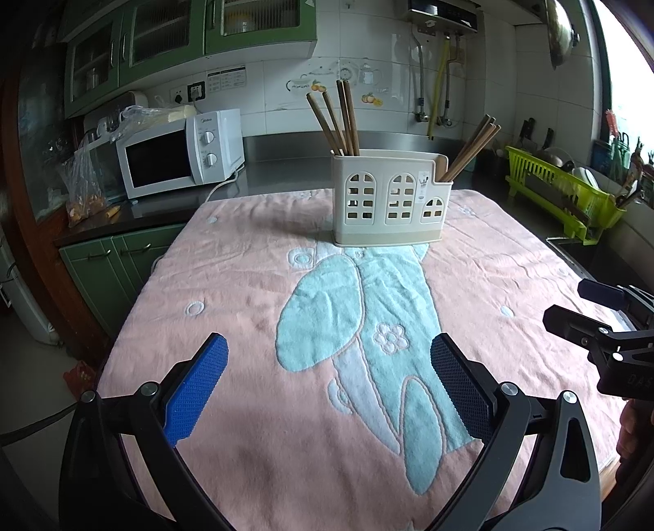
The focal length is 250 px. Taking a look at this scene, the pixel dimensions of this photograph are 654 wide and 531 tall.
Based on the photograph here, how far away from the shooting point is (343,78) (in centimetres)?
88.0

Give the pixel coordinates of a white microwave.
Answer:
(179,153)

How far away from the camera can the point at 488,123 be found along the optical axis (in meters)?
0.259

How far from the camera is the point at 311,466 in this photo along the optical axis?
14.5 cm

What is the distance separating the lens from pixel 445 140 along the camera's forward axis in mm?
1063

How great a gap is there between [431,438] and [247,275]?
0.965 feet

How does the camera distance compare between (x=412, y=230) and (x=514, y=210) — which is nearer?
(x=412, y=230)

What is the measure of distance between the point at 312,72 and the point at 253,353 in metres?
1.099

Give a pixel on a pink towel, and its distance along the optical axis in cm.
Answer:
[254,286], 31.7 cm

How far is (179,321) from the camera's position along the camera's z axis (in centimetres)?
26.1

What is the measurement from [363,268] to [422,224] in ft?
0.433

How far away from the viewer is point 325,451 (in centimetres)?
15.7

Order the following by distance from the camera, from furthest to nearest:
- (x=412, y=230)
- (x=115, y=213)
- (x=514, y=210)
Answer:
(x=115, y=213) > (x=514, y=210) > (x=412, y=230)

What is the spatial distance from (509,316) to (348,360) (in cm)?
22.1

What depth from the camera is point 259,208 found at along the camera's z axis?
525 mm

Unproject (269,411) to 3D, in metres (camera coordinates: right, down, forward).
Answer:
(-0.051, 0.126, 0.184)

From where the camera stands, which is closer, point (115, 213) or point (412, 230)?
point (412, 230)

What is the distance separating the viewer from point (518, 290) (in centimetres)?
30.0

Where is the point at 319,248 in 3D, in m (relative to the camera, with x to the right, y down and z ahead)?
(-0.016, -0.024, 0.393)
